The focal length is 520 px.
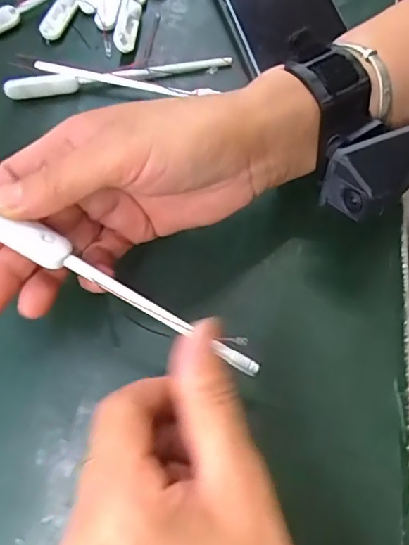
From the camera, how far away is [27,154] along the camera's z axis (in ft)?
0.822

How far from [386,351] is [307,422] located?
56 millimetres

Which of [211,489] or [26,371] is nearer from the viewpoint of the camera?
[211,489]

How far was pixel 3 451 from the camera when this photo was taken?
0.889 ft

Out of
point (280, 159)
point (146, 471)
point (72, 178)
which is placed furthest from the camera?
point (280, 159)

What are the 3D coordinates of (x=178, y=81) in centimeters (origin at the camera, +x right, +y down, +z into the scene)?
(-1.7, -12.5, 33.2)

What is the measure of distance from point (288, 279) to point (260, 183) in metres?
0.064

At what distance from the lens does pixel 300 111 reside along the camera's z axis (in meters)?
0.237

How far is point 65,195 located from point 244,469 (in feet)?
0.430

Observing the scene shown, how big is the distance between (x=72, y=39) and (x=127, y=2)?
45mm

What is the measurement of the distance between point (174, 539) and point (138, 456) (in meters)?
0.028

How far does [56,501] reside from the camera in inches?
10.21

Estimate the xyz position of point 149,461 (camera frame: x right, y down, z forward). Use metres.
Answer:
(-0.018, 0.064, 0.184)

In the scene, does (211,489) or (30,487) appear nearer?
(211,489)

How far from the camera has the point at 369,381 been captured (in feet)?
0.898

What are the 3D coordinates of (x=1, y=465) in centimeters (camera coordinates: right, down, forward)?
(-9.9, 9.4, 26.8)

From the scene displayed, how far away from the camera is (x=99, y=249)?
26.8 cm

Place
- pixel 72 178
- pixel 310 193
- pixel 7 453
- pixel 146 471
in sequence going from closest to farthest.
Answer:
pixel 146 471 → pixel 72 178 → pixel 7 453 → pixel 310 193

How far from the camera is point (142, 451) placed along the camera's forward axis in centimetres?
18.6

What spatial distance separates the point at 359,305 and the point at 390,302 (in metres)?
0.018

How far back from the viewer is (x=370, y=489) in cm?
26.0

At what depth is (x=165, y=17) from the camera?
0.356m

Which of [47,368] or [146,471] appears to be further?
[47,368]
